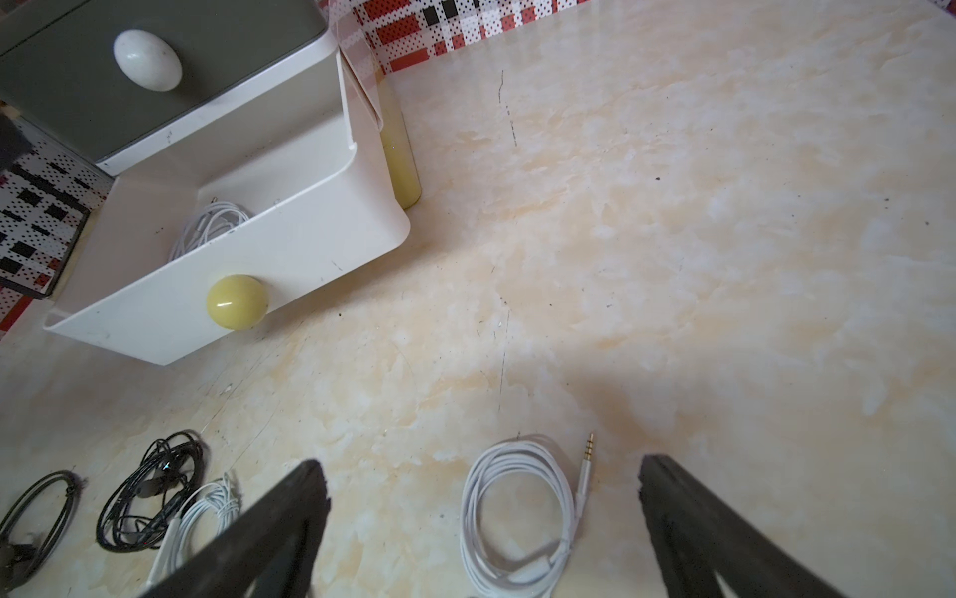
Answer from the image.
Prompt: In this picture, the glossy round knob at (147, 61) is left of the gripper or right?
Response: left

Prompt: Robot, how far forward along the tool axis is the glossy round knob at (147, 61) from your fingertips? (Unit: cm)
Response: around 16.6cm

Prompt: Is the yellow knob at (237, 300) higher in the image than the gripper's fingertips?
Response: yes

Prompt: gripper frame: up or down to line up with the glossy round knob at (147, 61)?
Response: up

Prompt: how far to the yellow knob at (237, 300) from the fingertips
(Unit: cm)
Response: around 16.5cm

